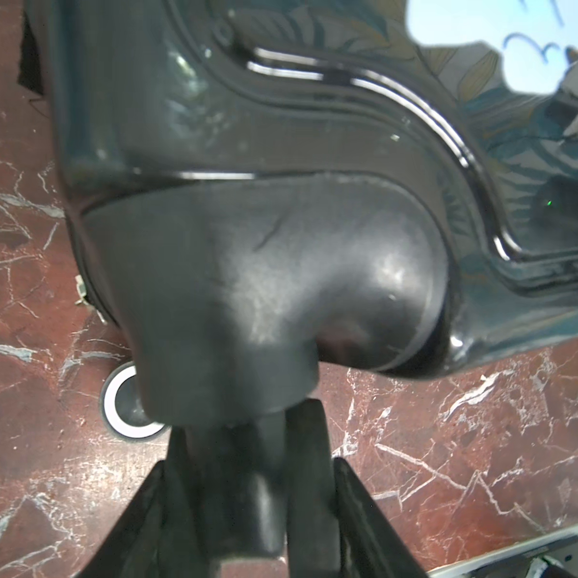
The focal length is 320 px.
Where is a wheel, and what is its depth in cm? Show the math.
Position in the image: (127, 420)
Edges: (109, 375), (144, 440)
Span in pixels = sqrt((144 - 109)**2 + (440 - 375)**2) = 74 px
Actual span ~ 5.6 cm
Distance = focal length * actual span / span in pixels = 320 * 5.6 / 74 = 24.2 cm
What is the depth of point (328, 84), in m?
0.071
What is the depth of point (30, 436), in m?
0.242
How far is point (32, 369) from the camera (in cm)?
24.3
